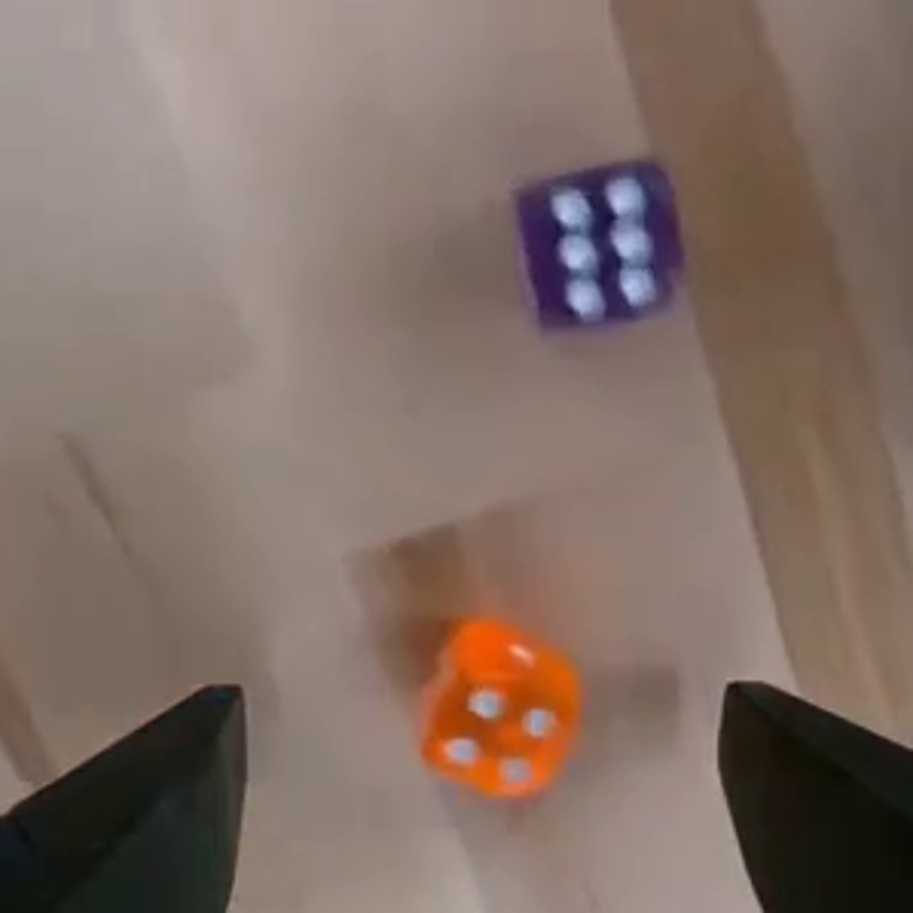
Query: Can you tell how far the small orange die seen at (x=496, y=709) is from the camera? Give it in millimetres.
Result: Close to 111 mm.
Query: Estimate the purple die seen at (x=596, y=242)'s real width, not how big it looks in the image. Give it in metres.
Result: Probably around 0.016 m.
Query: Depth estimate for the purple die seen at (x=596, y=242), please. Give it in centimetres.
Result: Around 9.9 cm.
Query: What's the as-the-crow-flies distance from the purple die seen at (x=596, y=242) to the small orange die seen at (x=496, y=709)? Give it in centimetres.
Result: The distance is about 5.1 cm.
